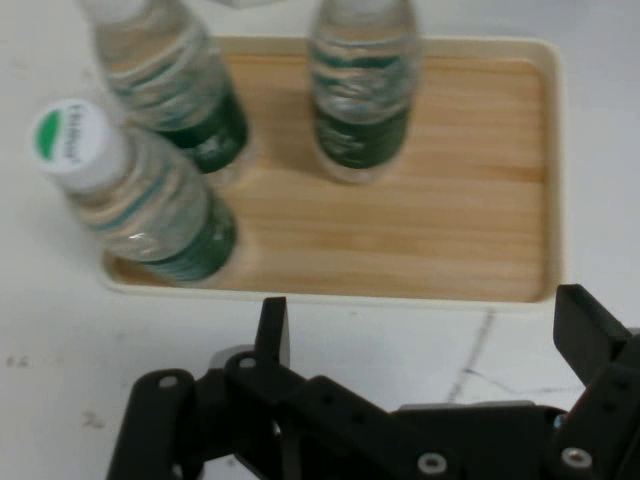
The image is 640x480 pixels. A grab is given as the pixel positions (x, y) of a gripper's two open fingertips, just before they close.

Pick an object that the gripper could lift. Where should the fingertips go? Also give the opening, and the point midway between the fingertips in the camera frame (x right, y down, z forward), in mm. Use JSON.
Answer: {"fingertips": [[39, 225], [170, 118]], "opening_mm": 71, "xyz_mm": [-91, -29, 259]}

